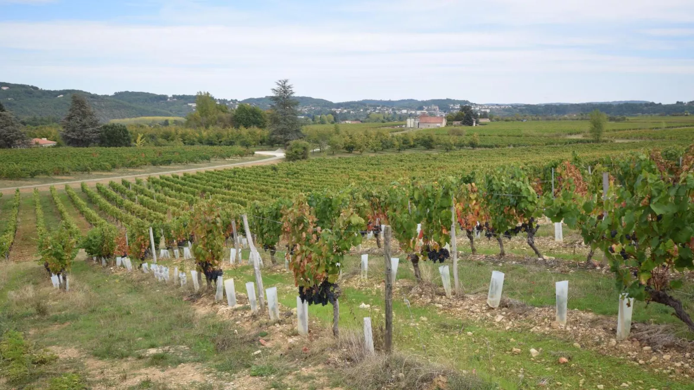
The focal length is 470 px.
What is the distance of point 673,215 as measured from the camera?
551cm

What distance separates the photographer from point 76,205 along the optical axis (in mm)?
37812

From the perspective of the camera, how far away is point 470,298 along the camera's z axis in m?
8.40

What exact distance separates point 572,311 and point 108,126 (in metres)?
83.9

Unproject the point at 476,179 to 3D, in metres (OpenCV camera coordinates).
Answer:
(3.85, -0.46, 13.98)

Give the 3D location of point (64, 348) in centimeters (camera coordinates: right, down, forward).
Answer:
(-490, 267, 816)

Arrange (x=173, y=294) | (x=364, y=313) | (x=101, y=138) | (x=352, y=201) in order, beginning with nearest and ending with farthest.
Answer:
(x=364, y=313), (x=173, y=294), (x=352, y=201), (x=101, y=138)

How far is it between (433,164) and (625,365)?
4436 cm

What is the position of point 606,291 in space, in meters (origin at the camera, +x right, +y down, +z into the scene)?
(4.36, 1.62, 7.89)

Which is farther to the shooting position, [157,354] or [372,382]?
[157,354]

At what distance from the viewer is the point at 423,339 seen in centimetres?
697

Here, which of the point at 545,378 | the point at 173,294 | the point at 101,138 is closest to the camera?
the point at 545,378

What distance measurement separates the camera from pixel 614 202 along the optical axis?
6762 millimetres

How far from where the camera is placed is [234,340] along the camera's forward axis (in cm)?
754

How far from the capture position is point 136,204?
3631 centimetres

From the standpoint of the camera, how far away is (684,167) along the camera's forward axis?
31.4ft

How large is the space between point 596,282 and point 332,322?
15.5ft

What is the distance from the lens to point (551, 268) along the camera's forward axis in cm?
954

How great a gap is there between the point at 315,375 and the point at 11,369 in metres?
4.28

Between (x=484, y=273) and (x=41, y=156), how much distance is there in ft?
208

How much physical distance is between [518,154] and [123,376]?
58069 mm

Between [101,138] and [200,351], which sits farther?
[101,138]

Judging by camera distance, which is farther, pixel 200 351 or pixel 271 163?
pixel 271 163
